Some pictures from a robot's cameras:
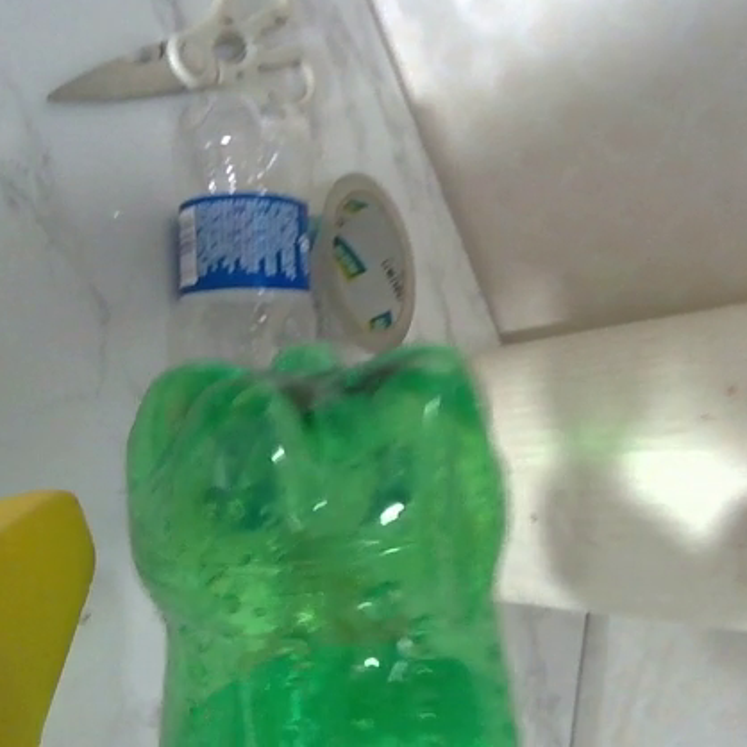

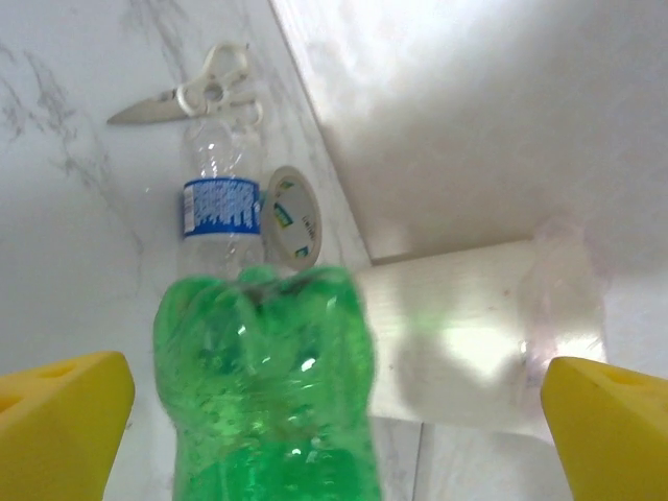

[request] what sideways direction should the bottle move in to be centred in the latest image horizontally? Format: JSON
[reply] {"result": "right"}
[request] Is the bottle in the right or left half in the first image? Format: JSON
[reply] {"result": "left"}
